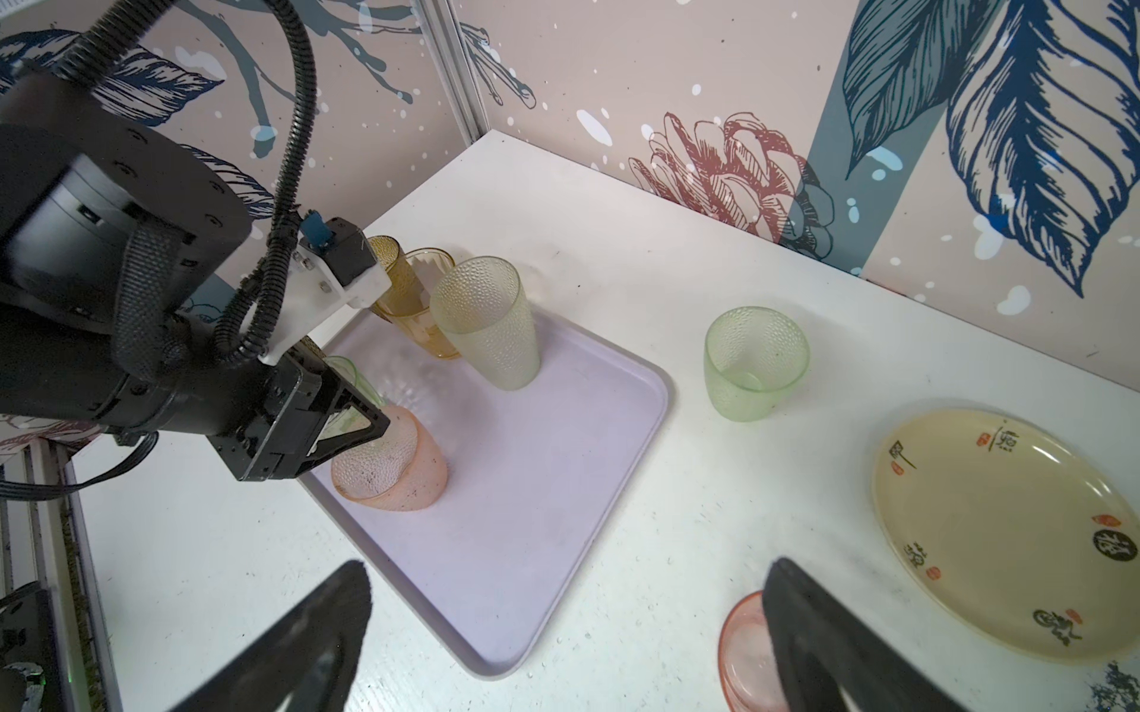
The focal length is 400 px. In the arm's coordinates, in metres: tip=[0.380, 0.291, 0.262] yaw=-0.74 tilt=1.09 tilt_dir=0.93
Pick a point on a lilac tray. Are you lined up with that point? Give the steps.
Lilac tray: at (544, 448)
Where the gripper would land if lowered straight down: (625, 628)
Gap right in the picture ≈ -0.063 m
Gap up in the picture ≈ 0.133 m
Picture right, in the arm's axes = (cos(yaw), sin(yaw)) = (cos(-0.74), sin(-0.74)) = (0.738, -0.674)
Picture up, in the arm's axes = (-sin(yaw), cos(yaw)) = (0.674, 0.738)
Move = gap right × picture right + gap up × picture up = -0.063 × (0.738, -0.674) + 0.133 × (0.674, 0.738) = (0.043, 0.141) m
New position = tip + move = (0.380, 0.291) + (0.043, 0.141) = (0.423, 0.432) m
Length of the move = √(0.043² + 0.141²) = 0.147 m
Lined up (within 0.02 m)? 0.147 ≥ 0.02, so no
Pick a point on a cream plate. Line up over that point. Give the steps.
Cream plate: at (1011, 530)
Where the gripper would land if lowered straight down: (625, 628)
Gap right in the picture ≈ 0.274 m
Gap up in the picture ≈ 0.050 m
Picture right, in the arm's axes = (cos(yaw), sin(yaw)) = (cos(-0.74), sin(-0.74)) = (0.738, -0.674)
Picture up, in the arm's axes = (-sin(yaw), cos(yaw)) = (0.674, 0.738)
Move = gap right × picture right + gap up × picture up = 0.274 × (0.738, -0.674) + 0.050 × (0.674, 0.738) = (0.236, -0.148) m
New position = tip + move = (0.380, 0.291) + (0.236, -0.148) = (0.616, 0.143) m
Length of the move = √(0.236² + (-0.148)²) = 0.279 m
Lined up before the move (within 0.02 m)? 0.279 ≥ 0.02, so no
